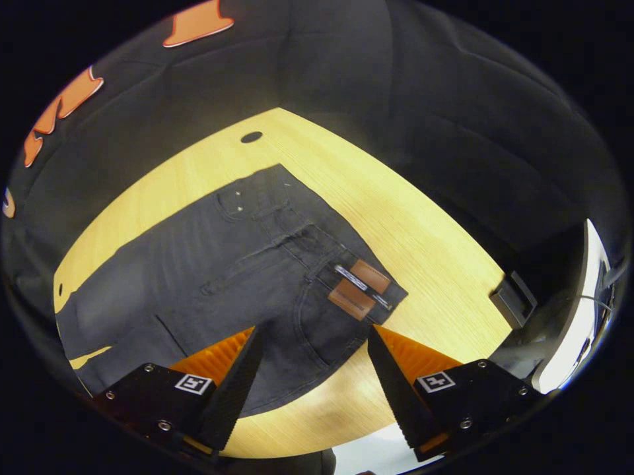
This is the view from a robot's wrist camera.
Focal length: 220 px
desk pixel: <415, 231>
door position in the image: no door visible
